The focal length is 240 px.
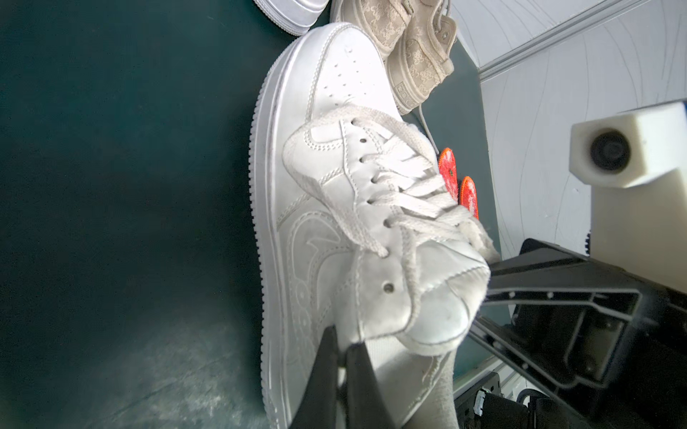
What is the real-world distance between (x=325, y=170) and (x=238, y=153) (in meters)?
0.096

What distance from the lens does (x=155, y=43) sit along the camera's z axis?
0.510 feet

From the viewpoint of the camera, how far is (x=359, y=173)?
12.0 cm

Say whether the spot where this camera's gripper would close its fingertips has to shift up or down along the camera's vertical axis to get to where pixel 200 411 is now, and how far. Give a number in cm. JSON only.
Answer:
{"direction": "down", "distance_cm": 6.3}

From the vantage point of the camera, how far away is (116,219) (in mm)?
131

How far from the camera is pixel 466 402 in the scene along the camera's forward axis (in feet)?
1.111

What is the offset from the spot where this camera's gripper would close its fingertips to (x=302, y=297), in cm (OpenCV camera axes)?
(-1.9, -1.1, 2.1)

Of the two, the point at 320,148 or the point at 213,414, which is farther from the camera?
the point at 213,414

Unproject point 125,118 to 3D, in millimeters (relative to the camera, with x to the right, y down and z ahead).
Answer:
(-126, -50, 140)

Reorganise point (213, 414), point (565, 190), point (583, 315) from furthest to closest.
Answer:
point (565, 190) > point (213, 414) > point (583, 315)

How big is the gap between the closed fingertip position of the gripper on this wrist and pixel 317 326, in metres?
0.016

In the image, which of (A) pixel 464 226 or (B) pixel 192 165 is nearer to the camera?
(A) pixel 464 226

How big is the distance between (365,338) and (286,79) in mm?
136

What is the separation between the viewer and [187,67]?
0.166m

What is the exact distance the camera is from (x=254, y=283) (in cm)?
17.6

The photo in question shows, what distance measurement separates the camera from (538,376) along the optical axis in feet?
0.386

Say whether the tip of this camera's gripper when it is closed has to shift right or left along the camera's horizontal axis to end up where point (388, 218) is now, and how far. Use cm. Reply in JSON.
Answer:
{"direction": "right", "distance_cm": 2.1}

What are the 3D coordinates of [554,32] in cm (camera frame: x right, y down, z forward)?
(54.4, -42.5, 61.2)

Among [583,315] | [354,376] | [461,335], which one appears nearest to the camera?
[354,376]

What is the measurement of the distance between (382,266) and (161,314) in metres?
0.132

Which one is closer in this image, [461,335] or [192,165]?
[461,335]

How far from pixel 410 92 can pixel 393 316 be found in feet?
0.961

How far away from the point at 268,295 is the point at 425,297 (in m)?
0.084

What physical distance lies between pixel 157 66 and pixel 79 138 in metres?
0.062

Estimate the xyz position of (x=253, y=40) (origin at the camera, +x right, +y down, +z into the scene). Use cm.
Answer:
(-7.5, -13.5, 20.4)

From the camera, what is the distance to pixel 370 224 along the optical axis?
0.345 feet

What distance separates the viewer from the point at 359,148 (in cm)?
12.7
